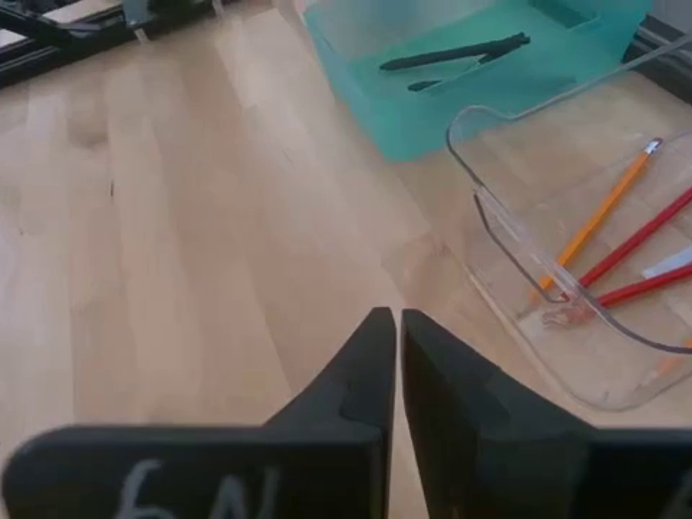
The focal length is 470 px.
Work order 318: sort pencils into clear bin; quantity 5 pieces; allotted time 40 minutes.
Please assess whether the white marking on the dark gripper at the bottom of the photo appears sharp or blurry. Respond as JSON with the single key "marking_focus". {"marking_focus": "blurry"}
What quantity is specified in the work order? 5 pieces
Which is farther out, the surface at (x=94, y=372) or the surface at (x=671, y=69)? the surface at (x=671, y=69)
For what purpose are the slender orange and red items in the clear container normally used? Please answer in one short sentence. They are normally used for writing or drawing.
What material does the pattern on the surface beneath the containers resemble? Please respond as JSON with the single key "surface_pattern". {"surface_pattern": "wood grain"}
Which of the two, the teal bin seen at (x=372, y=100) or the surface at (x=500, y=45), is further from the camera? the surface at (x=500, y=45)
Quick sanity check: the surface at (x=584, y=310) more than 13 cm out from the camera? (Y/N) Y
